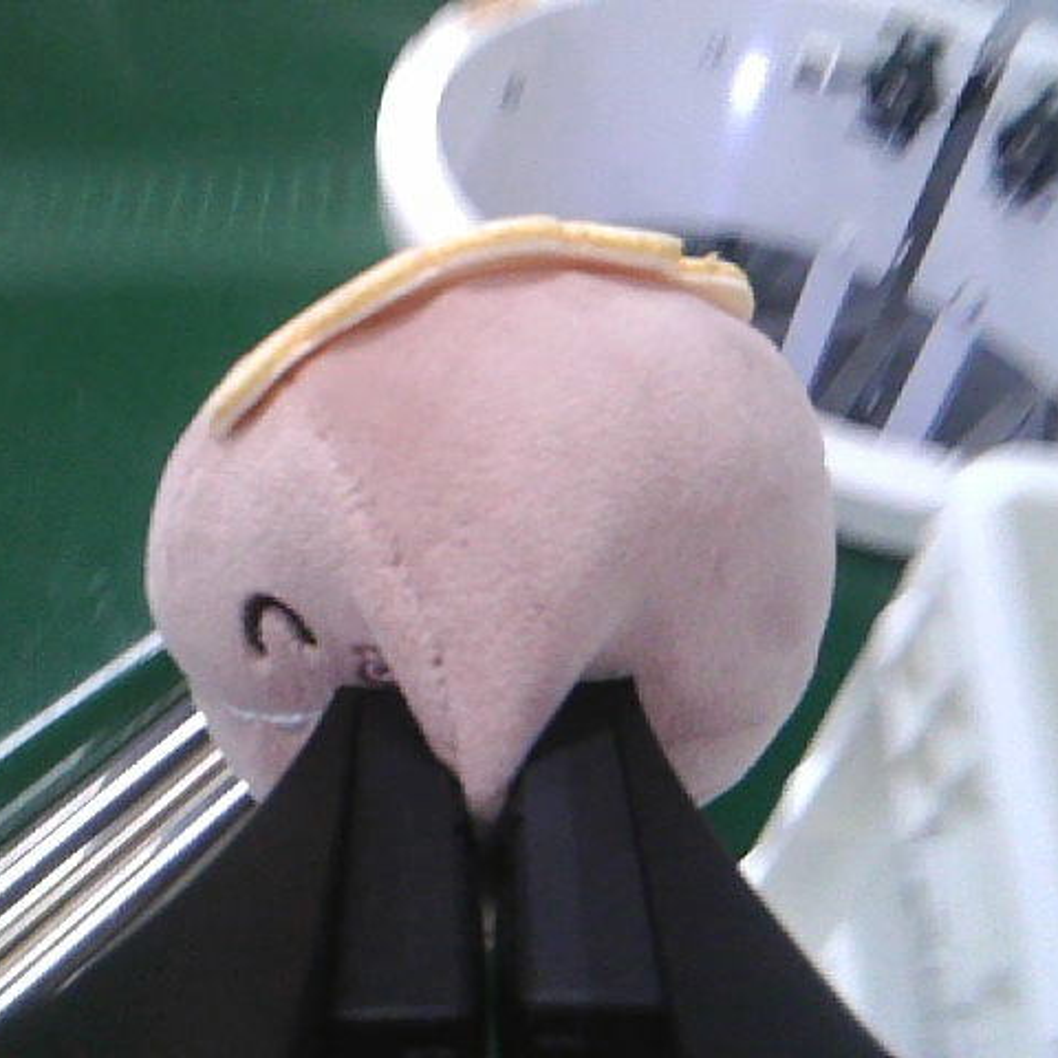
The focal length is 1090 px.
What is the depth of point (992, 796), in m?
0.214
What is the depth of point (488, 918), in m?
0.083
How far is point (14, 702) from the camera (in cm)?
46.3
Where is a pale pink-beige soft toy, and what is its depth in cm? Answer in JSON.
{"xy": [519, 468], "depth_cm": 10.0}
